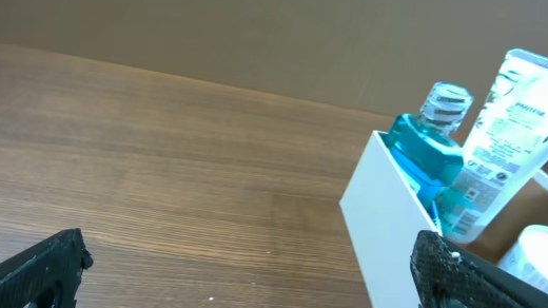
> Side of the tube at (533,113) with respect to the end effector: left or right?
Right
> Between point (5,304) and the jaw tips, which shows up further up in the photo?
The jaw tips
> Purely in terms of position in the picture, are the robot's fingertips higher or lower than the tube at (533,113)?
Lower
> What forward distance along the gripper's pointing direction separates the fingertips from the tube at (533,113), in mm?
193 mm
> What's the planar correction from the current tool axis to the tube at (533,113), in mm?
Right: 242 mm, down: 45 mm
